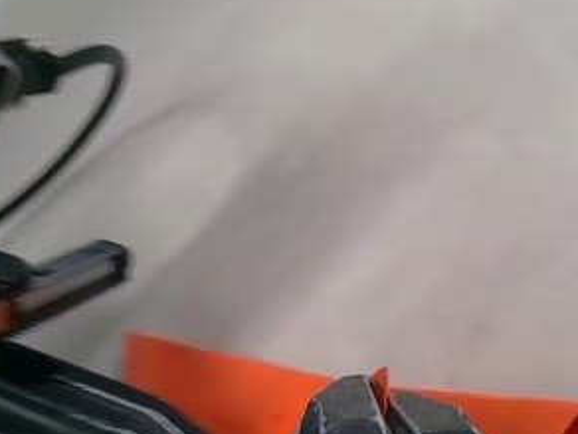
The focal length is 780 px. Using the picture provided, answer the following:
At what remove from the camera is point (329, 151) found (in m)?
0.217

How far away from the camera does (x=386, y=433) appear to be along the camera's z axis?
75mm

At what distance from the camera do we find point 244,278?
8.12 inches

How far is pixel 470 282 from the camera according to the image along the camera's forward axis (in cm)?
15.8

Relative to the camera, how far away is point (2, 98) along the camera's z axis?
164 millimetres

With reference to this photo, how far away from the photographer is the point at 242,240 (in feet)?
0.714

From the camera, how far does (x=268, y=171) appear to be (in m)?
0.230

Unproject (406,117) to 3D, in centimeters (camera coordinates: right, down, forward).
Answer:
(3.1, -2.5, 20.4)

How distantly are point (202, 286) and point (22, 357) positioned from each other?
2.38 inches

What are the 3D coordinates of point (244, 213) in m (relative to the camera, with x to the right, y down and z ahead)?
(-0.012, -0.001, 0.225)

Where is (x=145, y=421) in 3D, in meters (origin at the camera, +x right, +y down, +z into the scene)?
(-0.028, 0.040, 0.152)

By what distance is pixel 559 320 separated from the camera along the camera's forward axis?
138 millimetres

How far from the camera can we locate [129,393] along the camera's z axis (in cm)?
16.2
